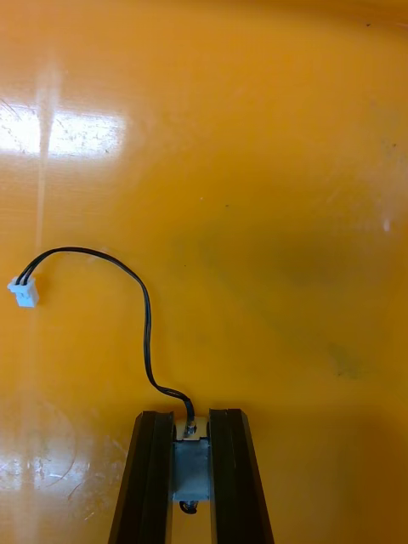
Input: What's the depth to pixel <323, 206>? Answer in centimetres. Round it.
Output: 10cm
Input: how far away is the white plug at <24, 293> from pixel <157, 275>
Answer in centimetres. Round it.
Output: 4cm
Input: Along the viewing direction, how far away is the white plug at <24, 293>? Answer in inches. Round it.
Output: 4in
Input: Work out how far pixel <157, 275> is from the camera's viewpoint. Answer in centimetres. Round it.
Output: 10cm
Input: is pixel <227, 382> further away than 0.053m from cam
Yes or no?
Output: Yes
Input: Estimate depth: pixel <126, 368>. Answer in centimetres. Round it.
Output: 10cm
